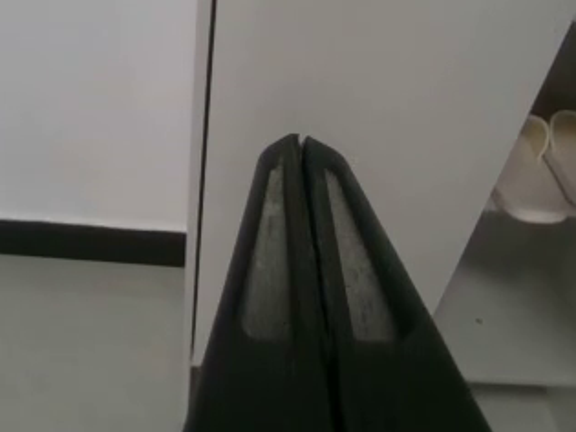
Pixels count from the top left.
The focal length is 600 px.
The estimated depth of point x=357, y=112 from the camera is 363 mm.
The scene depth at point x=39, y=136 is 628 mm.
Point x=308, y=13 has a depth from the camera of 315 mm.
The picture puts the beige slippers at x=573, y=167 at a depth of 540 mm.
